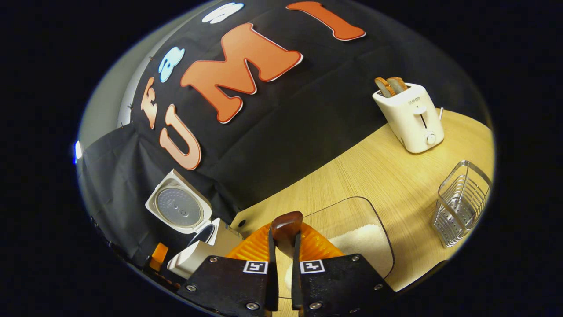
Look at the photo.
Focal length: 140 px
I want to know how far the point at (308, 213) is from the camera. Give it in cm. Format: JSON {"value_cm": 37.1}
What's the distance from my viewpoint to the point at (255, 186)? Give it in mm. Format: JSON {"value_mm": 587}
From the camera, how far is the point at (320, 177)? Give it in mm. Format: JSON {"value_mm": 487}
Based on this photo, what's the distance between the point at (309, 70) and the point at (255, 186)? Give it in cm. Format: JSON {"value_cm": 53.4}
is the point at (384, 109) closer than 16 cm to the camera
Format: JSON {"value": false}
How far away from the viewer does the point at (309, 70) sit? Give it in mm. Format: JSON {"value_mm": 333}
